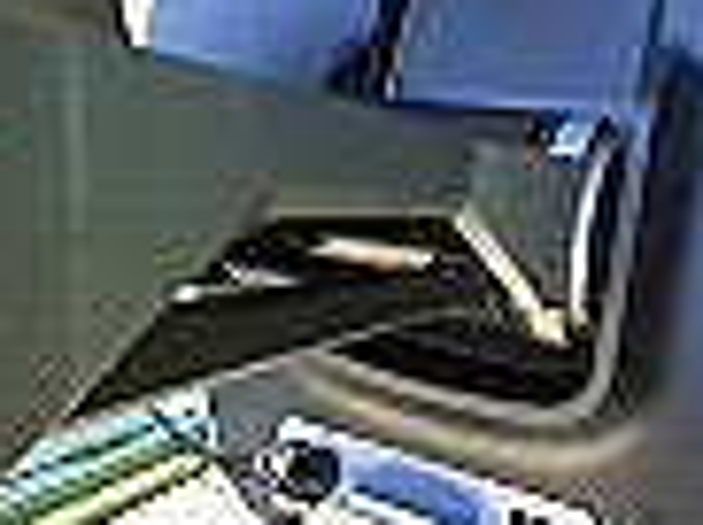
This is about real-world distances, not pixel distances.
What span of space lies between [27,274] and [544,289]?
23.6 centimetres

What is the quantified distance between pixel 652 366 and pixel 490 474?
122 millimetres

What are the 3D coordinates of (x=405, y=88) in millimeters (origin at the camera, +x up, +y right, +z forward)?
(121, 38, 478)

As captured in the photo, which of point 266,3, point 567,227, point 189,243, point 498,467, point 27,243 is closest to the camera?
point 27,243

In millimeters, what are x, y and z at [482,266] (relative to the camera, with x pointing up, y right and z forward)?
(-2, 55, 288)

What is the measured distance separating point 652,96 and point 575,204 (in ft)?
0.301

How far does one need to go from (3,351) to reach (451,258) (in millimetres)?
191

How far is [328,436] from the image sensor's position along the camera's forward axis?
0.487 meters

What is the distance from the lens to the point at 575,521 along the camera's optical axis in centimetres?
38.6

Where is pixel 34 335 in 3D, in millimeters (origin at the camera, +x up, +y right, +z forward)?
(-11, -50, 119)

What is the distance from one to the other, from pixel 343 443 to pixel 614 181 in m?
0.254

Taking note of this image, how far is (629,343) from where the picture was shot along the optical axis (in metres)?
0.367

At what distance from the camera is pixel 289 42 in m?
0.521

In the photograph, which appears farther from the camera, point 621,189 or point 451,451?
point 451,451

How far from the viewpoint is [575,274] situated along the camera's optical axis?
0.318 meters

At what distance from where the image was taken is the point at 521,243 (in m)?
0.284

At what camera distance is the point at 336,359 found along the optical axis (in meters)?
0.460

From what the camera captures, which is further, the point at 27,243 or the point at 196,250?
the point at 196,250

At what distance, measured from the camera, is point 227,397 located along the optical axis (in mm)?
540

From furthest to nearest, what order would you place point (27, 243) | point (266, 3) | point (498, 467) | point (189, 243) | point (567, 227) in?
point (266, 3), point (498, 467), point (567, 227), point (189, 243), point (27, 243)

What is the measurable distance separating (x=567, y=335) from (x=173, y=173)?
261 mm

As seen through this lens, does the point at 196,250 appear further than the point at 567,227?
No

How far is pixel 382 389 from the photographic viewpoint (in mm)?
462
